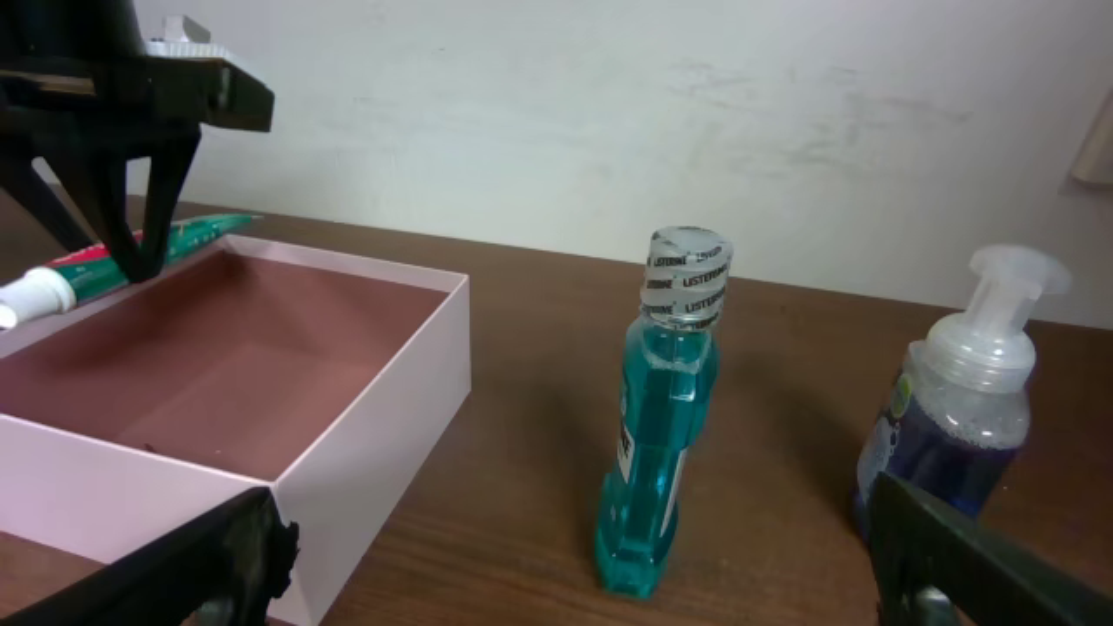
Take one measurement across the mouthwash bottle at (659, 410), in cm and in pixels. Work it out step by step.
Real span ~ 3.2 cm
Edge pixels: (622, 405), (704, 418)
Span in pixels = sqrt((704 - 622)**2 + (418 - 405)**2) = 83 px
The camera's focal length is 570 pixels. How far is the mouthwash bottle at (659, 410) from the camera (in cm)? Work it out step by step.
Depth = focal length * real span / span in pixels = 570 * 3.2 / 83 = 22.0 cm
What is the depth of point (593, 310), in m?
0.531
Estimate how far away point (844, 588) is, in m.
0.286
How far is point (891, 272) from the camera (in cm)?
57.7
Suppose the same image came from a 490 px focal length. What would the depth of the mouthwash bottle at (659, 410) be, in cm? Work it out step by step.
Depth = focal length * real span / span in pixels = 490 * 3.2 / 83 = 18.9 cm
